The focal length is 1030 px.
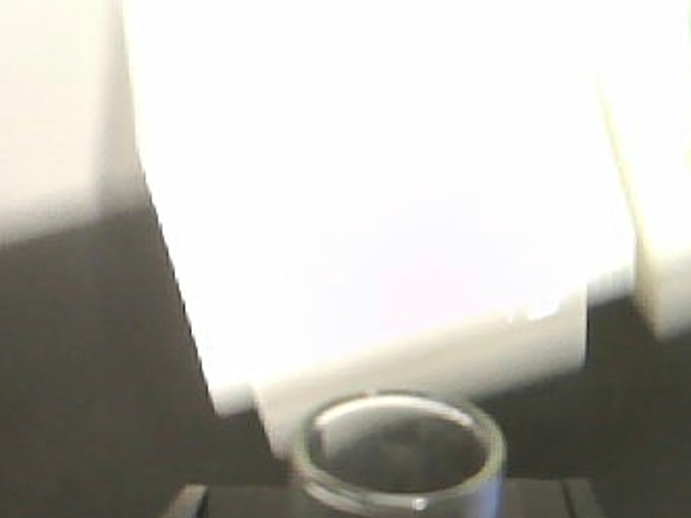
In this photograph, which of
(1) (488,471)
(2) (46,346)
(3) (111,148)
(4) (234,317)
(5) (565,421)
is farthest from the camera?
(3) (111,148)

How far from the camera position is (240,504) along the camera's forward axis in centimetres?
10.5

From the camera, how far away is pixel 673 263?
36.4 cm

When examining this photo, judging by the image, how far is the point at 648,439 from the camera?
37.8 cm

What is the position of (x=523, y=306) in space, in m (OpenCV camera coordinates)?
(0.063, 0.017, 0.360)

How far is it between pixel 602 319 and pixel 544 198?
7.0 centimetres

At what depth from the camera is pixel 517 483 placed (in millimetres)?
105

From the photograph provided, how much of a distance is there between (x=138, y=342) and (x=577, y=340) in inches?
8.20

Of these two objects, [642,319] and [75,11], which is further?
[75,11]

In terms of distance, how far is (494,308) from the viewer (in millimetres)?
361

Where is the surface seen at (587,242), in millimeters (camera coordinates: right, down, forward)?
(87, -6, 366)

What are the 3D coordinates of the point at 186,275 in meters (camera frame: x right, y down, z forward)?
(-0.055, 0.006, 0.362)

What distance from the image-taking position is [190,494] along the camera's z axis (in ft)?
0.353

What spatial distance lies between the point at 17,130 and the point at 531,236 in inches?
10.87

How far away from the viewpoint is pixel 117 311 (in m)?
0.512

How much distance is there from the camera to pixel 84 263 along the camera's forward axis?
551 millimetres

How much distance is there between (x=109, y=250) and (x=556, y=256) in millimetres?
264

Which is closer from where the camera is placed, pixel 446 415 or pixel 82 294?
pixel 446 415

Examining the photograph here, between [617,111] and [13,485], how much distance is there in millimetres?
283

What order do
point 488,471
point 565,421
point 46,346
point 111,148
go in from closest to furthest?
point 488,471
point 565,421
point 46,346
point 111,148

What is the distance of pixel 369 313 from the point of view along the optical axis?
417 mm

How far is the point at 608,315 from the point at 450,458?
0.358 meters
